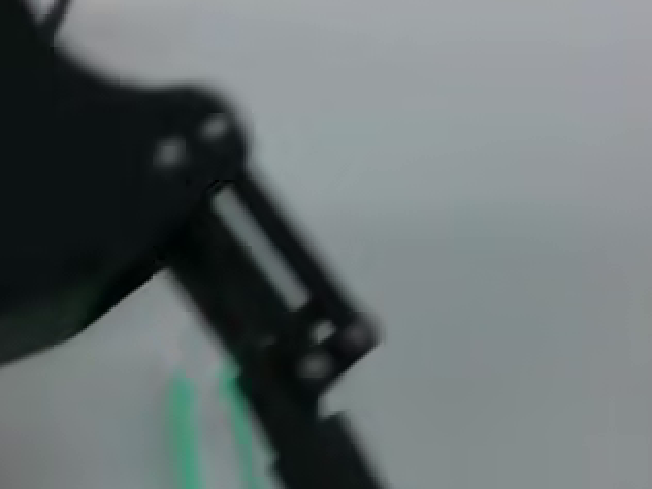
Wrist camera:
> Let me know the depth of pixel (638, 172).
341 mm
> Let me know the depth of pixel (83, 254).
183 mm
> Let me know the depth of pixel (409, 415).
283 mm
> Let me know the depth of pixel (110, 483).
264 mm
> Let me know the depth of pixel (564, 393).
291 mm
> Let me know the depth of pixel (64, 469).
265 mm
